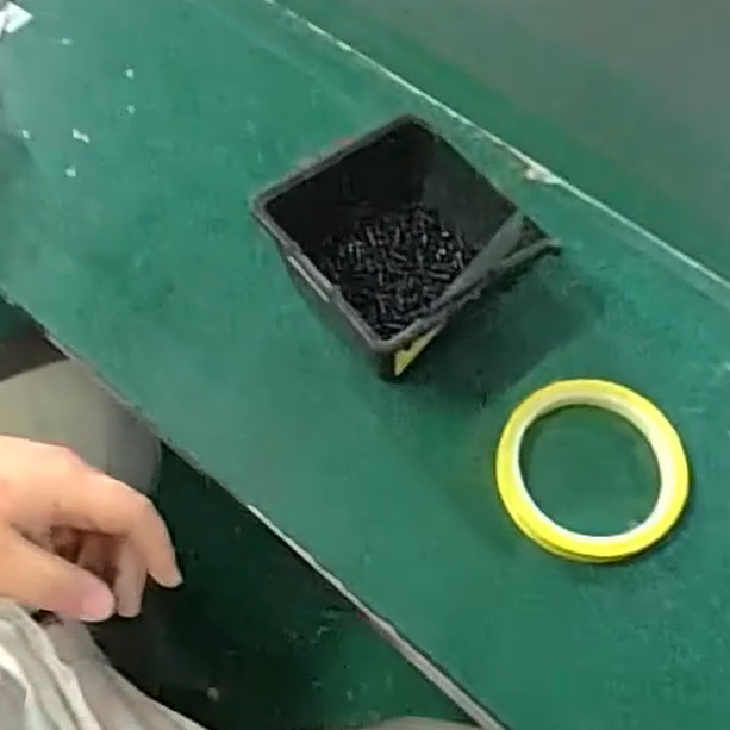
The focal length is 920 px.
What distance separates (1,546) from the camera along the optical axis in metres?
0.399

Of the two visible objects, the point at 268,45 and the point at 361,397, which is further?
the point at 268,45

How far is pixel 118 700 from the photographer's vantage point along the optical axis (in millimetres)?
533

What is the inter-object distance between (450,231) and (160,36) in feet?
0.873

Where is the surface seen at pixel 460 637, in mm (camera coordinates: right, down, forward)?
(45, 129, 440)

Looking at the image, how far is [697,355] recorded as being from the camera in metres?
0.528

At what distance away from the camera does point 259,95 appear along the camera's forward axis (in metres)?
0.616

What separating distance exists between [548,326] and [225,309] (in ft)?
0.605

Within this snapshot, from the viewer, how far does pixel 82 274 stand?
535 millimetres

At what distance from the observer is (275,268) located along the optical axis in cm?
53.8

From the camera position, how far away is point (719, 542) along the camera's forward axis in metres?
0.470

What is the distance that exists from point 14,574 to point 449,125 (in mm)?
388

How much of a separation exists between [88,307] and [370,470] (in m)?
0.191

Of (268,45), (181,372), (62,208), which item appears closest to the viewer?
(181,372)

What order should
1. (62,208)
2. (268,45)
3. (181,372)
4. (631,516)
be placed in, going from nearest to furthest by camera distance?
(631,516), (181,372), (62,208), (268,45)

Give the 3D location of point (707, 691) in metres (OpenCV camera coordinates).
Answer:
(0.157, 0.150, 0.434)

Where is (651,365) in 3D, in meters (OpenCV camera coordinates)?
(0.161, 0.000, 0.527)

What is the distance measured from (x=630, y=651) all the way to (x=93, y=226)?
38.0cm

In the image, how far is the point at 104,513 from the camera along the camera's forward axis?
427mm

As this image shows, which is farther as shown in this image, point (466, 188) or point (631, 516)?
point (466, 188)

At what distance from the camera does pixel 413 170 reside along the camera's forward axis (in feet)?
1.727

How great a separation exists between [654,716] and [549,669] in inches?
1.94

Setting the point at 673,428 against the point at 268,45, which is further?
the point at 268,45
